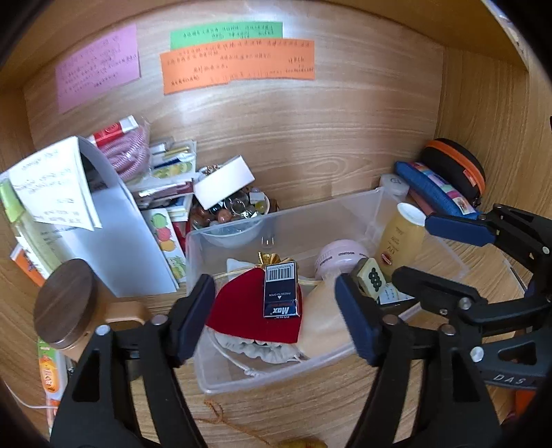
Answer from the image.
Q1. The white folder at (x=114, y=220) and the small Max staple box at (x=281, y=289): distance (millimetres)? A rough figure will do. Format: JSON
A1. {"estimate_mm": 174}

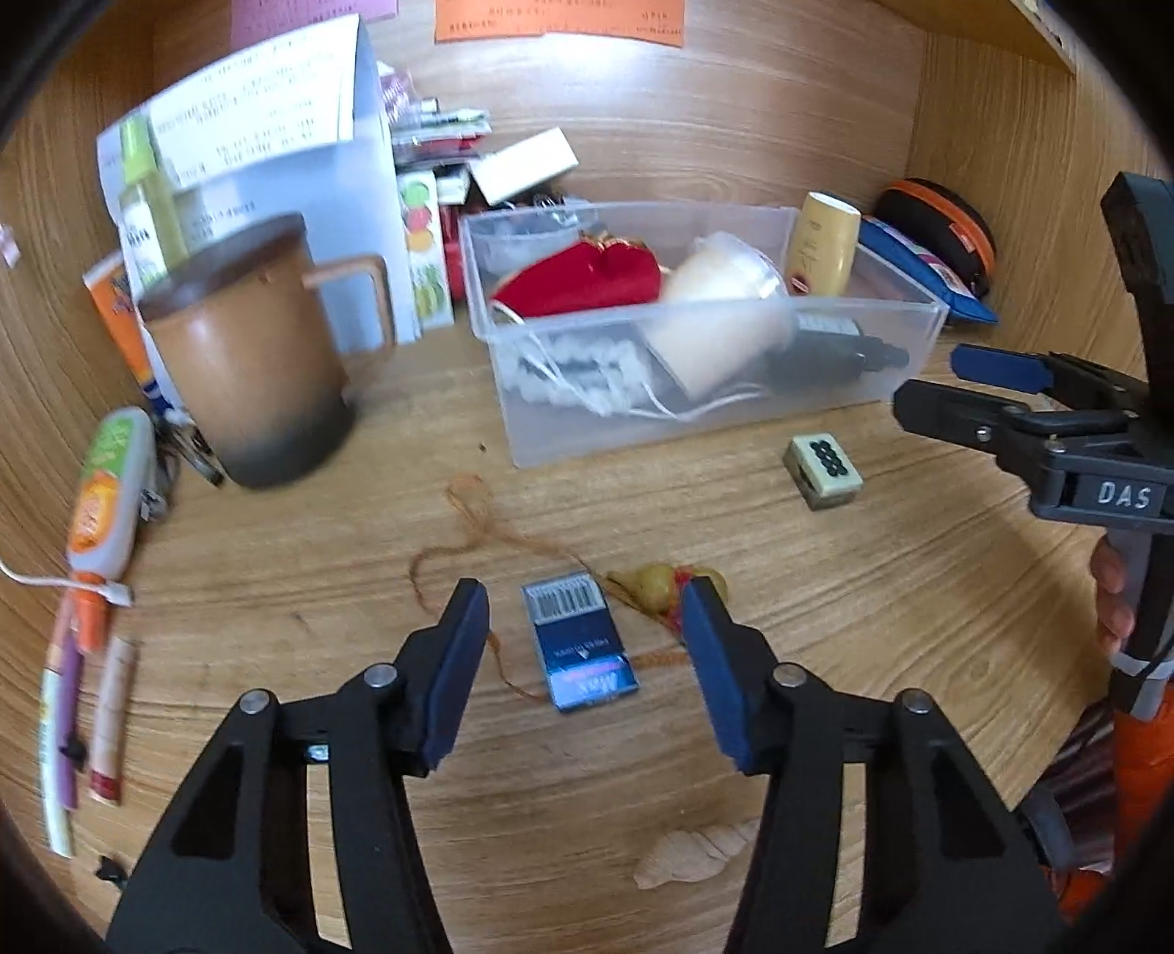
Q2. The shell at (x=694, y=852) and the brown lidded mug at (x=250, y=360): distance (millimetres)? A rough figure will do. Format: JSON
A2. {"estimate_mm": 234}

